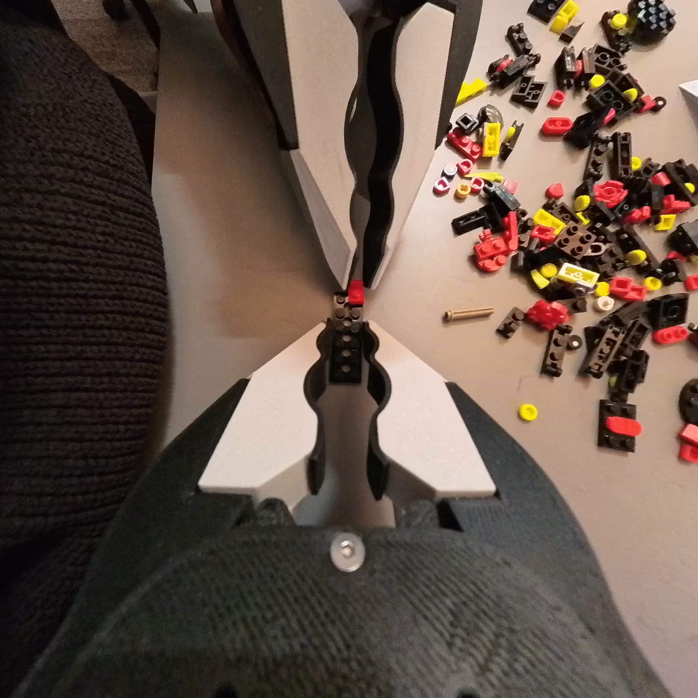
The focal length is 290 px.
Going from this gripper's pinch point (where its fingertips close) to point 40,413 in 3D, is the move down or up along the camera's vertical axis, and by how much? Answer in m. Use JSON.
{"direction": "down", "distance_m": 0.037}

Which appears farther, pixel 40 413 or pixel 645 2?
pixel 645 2

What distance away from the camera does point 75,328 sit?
0.360ft

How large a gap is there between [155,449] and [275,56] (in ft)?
0.542

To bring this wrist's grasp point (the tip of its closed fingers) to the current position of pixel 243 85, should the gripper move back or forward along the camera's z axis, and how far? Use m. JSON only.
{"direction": "forward", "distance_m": 0.025}

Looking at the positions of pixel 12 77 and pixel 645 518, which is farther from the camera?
pixel 645 518

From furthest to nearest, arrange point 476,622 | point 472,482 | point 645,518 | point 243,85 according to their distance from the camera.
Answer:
point 243,85
point 645,518
point 472,482
point 476,622

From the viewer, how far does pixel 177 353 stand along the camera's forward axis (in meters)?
0.153

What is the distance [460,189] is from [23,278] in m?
0.198

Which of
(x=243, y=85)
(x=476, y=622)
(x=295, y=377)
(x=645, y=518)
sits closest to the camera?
(x=476, y=622)

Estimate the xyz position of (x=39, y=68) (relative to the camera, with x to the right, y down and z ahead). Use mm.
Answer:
(-133, -121, 126)

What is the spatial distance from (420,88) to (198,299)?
13.8 centimetres

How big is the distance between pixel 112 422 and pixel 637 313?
24.8 centimetres

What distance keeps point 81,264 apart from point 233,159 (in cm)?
10.5

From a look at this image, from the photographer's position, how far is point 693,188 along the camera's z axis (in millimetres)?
163

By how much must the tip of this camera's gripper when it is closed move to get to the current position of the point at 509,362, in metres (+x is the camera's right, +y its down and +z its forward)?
(0.085, 0.022, 0.002)

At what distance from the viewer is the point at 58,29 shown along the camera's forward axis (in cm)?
20.5

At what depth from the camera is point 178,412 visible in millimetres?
148

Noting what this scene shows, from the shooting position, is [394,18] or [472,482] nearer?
[472,482]

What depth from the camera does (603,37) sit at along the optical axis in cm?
18.6

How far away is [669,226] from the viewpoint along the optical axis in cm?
16.5

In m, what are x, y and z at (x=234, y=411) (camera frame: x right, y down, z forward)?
(-0.032, 0.018, 0.082)

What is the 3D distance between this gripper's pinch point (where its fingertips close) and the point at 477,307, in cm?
7.1

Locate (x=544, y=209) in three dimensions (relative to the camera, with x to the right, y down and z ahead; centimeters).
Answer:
(11.2, -8.0, 16.8)

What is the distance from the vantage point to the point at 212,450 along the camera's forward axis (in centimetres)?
7.1

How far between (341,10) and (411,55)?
2.8cm

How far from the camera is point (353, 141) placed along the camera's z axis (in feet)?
0.477
